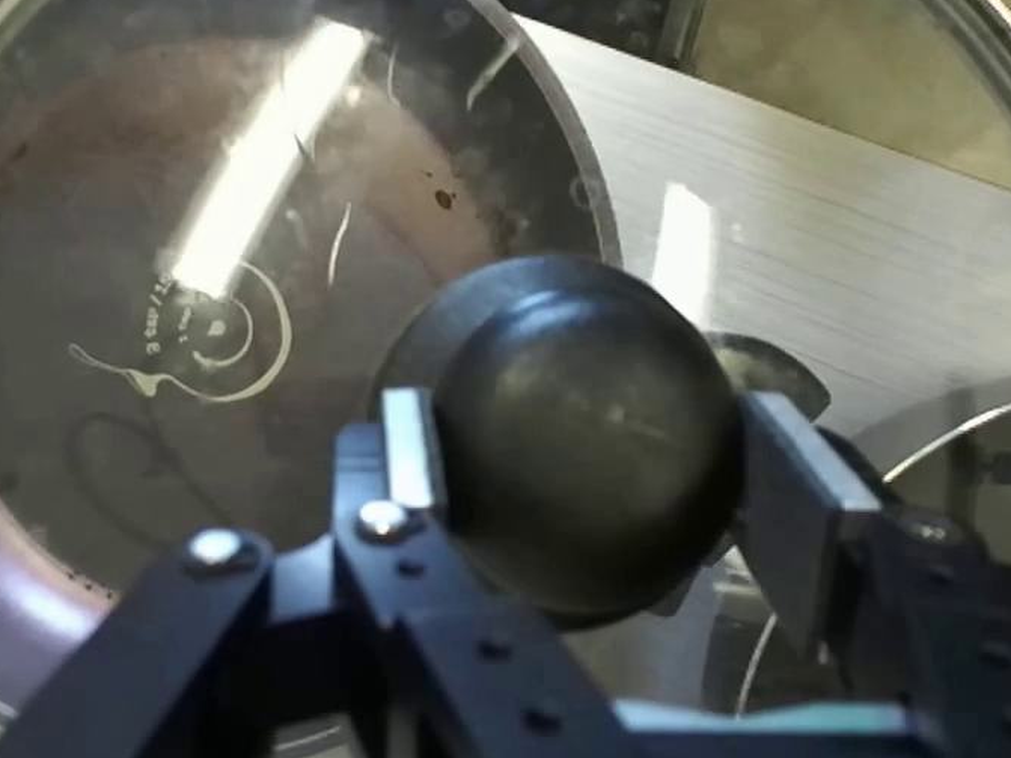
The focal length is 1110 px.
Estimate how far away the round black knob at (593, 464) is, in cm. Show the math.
True size ~ 5.5 cm
Edges: (498, 264), (657, 599)
Size in pixels = sqrt((657 - 498)**2 + (599 - 264)**2) = 371 px
Depth = focal length * true size / size in pixels = 1110 * 5.5 / 371 = 16.5 cm
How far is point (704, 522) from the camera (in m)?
0.156
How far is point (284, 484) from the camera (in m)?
0.213
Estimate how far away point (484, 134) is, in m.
0.215
